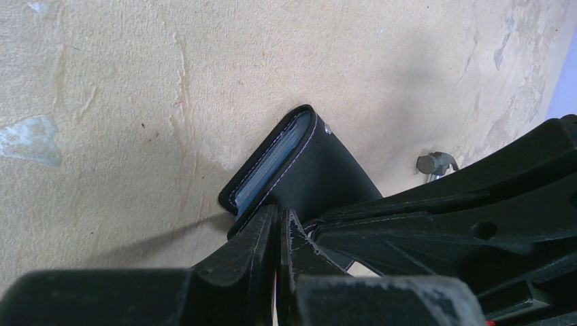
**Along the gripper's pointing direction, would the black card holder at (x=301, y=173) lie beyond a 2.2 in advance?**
nope

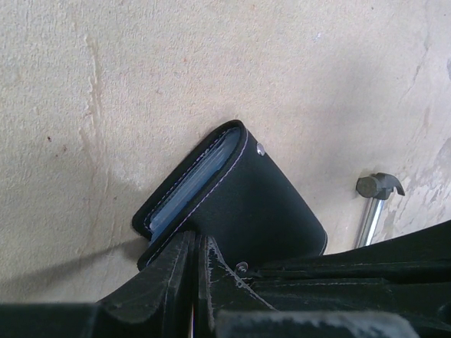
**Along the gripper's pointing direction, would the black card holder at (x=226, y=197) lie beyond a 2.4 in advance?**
nope

